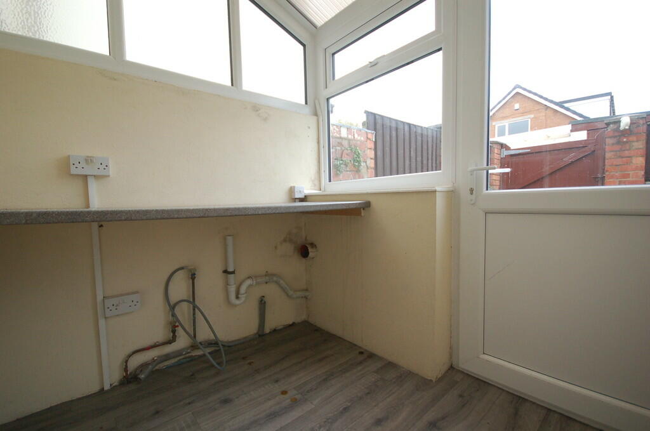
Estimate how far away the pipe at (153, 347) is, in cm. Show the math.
Edge pixels: (122, 373), (177, 325)
Actual size: about 39.9 cm
Size in the image = sqrt((177 - 122)^2 + (373 - 325)^2) = 73 px
Focal length: about 270 px
Distance = focal length * actual size / size in the image = 270 * 39.9 / 73 = 147.6 cm
